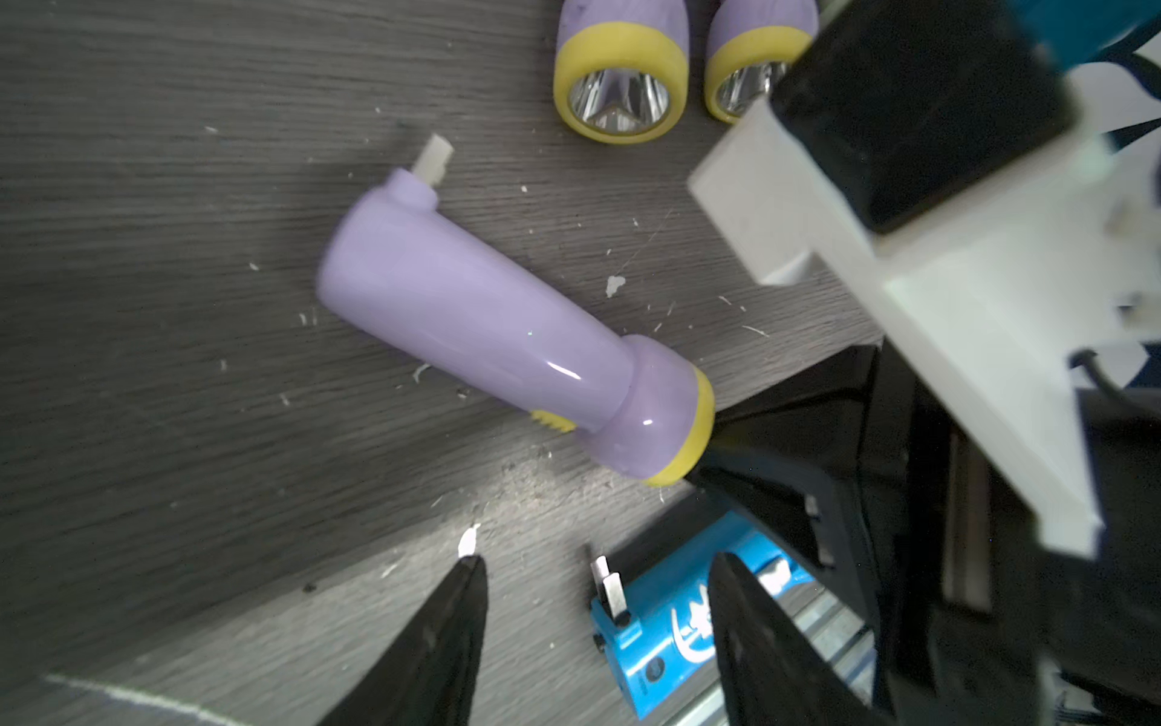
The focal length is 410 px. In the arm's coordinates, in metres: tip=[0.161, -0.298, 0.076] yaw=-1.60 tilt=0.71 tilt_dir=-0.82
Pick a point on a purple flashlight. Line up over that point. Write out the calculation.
Purple flashlight: at (491, 328)
Going straight down, the gripper lands at: (506, 499)
Error right in the picture ≈ -0.017 m
Error up in the picture ≈ 0.056 m
Picture right, in the arm's axes = (cos(yaw), sin(yaw)) = (cos(-1.60), sin(-1.60)) = (-0.029, -1.000)
Picture up, in the arm's axes = (-sin(yaw), cos(yaw)) = (1.000, -0.029)
Move = error right * picture right + error up * picture up = -0.017 * (-0.029, -1.000) + 0.056 * (1.000, -0.029) = (0.056, 0.015) m
Target = tip + move = (0.161, -0.298) + (0.056, 0.015) = (0.217, -0.283) m
Length of the move = sqrt(0.056^2 + 0.015^2) = 0.058 m
Lined up to begin with (within 0.02 m)? 0.058 >= 0.02, so no
